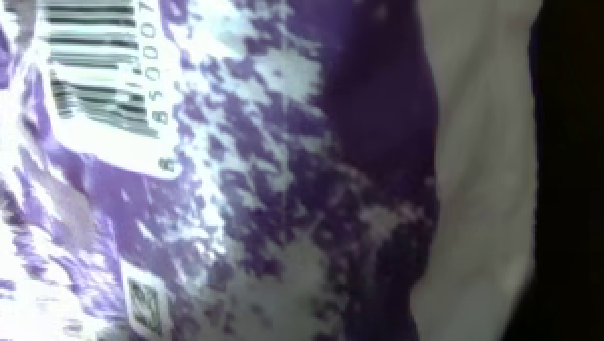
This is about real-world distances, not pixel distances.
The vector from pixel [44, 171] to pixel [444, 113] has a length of 51 mm.
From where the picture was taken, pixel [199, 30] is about 60 mm away.
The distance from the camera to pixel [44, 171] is 82 mm.
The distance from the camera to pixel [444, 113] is 61 mm.
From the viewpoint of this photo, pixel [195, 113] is 62 mm away.
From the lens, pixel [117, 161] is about 71 mm away.
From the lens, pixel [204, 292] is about 67 mm away.
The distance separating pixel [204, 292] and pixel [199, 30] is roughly 27 mm.
